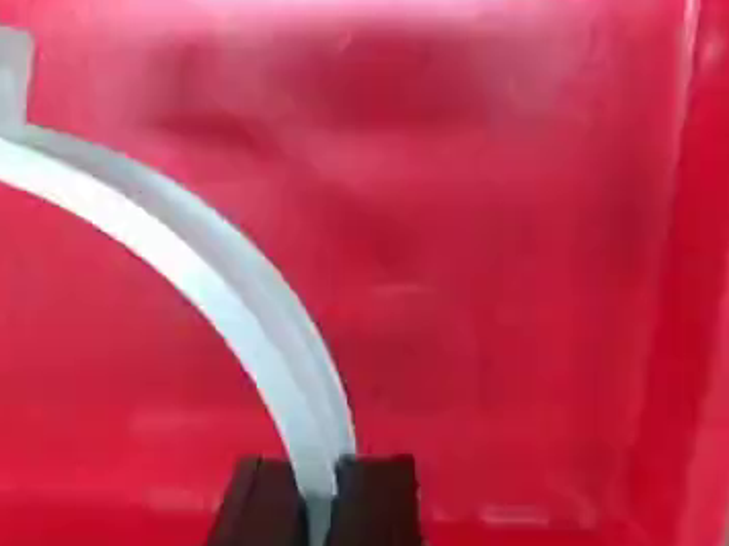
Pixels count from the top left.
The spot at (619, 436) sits 0.263 meters from the camera.
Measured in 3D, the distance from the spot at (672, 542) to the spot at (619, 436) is 0.036 meters.
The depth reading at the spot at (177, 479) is 0.272 meters.
